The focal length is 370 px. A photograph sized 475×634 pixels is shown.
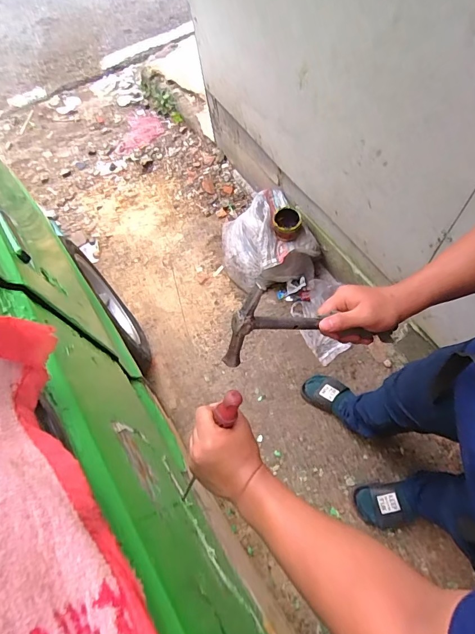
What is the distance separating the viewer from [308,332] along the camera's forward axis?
136.7cm

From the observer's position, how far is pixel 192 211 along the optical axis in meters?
1.67

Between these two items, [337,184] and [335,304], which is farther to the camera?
[337,184]

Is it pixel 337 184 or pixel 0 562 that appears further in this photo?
pixel 337 184

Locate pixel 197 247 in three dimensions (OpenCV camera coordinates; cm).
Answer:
(-16.5, -30.6, 159.2)

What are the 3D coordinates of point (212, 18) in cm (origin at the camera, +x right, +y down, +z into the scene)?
(-7.8, -93.3, 106.0)

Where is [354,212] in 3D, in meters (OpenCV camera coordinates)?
(0.332, -0.299, 0.997)

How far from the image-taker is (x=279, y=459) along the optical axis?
121.6cm

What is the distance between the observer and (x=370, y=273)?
1.14 m

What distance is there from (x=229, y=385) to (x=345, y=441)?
0.41 m

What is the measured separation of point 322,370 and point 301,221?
20.71 inches

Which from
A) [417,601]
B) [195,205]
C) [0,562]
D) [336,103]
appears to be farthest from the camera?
[195,205]

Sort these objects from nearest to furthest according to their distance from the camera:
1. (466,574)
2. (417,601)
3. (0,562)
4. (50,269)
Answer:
(0,562), (417,601), (466,574), (50,269)

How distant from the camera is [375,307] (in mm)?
449

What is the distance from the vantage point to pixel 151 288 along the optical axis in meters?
1.54

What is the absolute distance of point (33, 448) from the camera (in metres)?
0.31

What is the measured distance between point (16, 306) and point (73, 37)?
2.51m

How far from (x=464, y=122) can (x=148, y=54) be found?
2166mm

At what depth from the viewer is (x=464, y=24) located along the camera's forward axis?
47.3 centimetres

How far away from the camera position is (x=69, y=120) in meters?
2.04

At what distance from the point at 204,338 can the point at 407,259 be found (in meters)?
0.79

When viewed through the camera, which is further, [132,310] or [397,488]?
[132,310]

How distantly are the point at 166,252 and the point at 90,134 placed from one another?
37.45 inches
